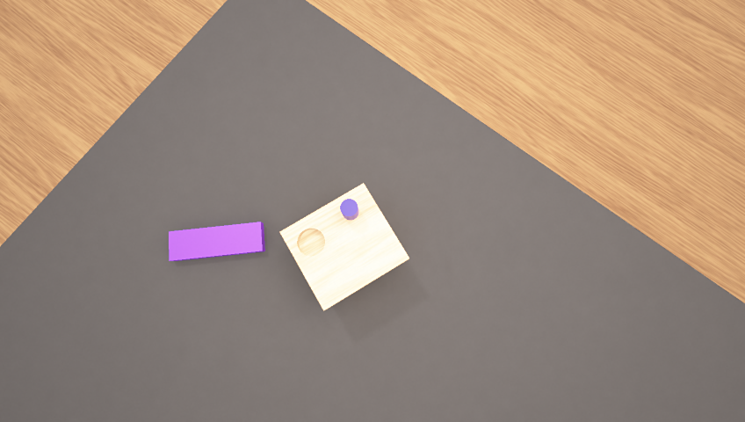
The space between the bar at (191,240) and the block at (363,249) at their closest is 2.5 cm.
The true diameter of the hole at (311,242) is 2.0 cm.
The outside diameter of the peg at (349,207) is 1.2 cm.
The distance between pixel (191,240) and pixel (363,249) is 15.0 cm.
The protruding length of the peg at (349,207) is 1.8 cm.
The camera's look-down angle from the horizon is 80 deg.
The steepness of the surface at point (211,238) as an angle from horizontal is 0 deg.
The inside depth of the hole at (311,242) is 0.8 cm.
